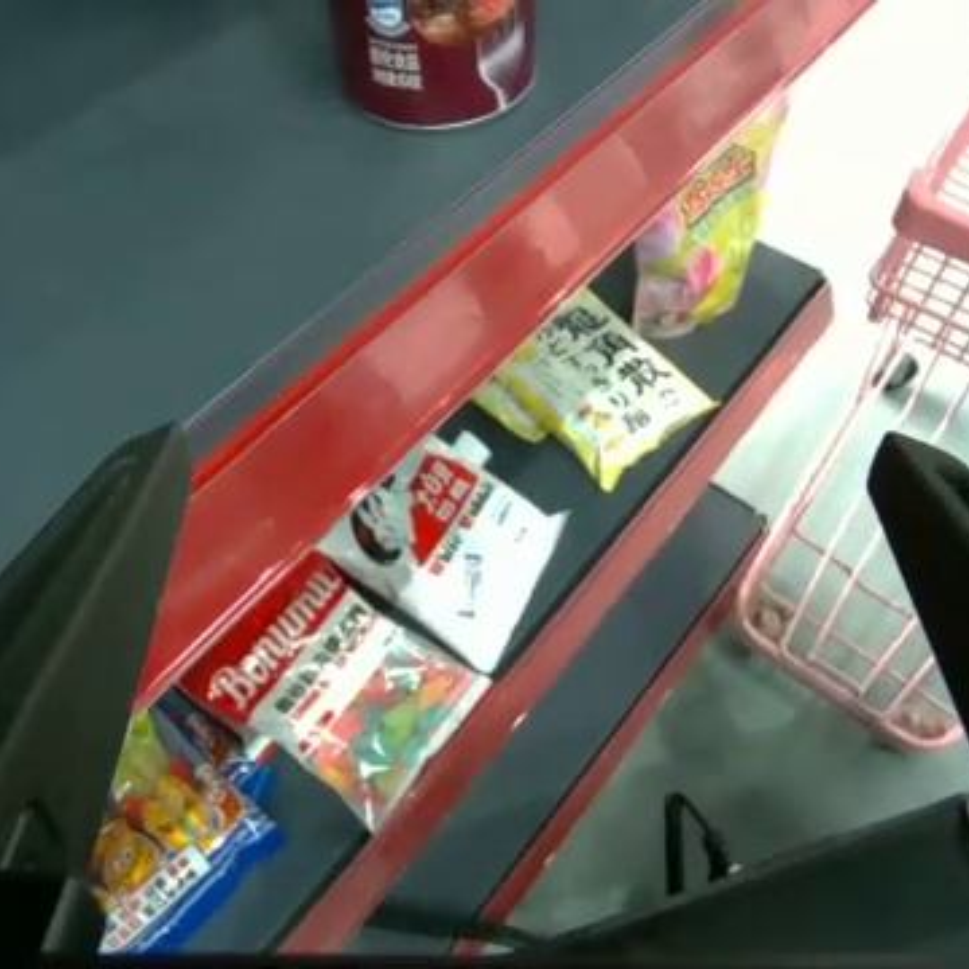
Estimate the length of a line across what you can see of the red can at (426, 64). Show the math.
Physical span ≈ 6.1 cm
Edge pixels: (343, 64), (534, 64)
Span in the image = 534 − 343 = 191 px
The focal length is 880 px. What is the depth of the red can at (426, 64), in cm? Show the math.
Depth = focal length × physical span / span in the image = 880 × 6.1 / 191 = 28.1 cm
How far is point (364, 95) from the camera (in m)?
0.284
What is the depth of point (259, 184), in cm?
27.0
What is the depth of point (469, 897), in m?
0.908
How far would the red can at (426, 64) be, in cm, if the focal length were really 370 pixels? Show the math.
Depth = focal length × physical span / span in the image = 370 × 6.1 / 191 = 11.8 cm
